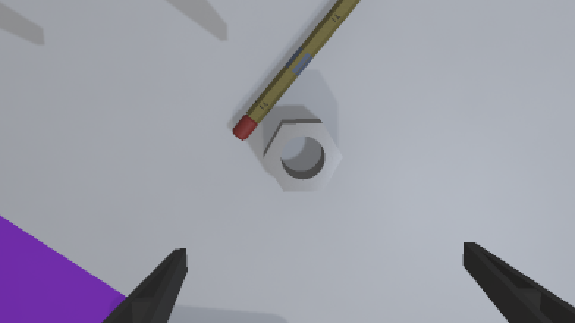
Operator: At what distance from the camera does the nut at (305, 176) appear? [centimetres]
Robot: 23.2 cm
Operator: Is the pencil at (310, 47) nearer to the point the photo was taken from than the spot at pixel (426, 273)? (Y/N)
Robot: Y
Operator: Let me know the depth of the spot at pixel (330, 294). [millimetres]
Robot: 258 mm
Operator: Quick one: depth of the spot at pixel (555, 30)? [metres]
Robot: 0.234 m
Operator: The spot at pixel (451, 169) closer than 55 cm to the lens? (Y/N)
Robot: Y
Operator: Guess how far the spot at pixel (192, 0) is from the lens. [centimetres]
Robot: 22.5 cm
